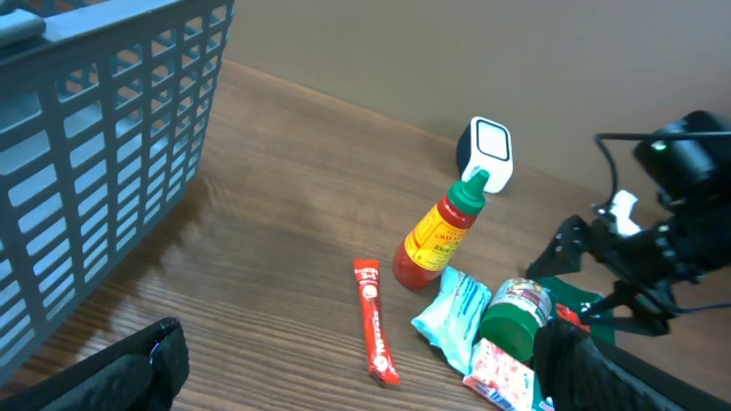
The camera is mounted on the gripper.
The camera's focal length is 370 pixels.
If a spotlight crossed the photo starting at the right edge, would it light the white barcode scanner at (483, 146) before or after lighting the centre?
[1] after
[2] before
2
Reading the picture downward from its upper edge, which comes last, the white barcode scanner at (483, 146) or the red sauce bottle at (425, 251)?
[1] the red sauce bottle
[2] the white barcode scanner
1
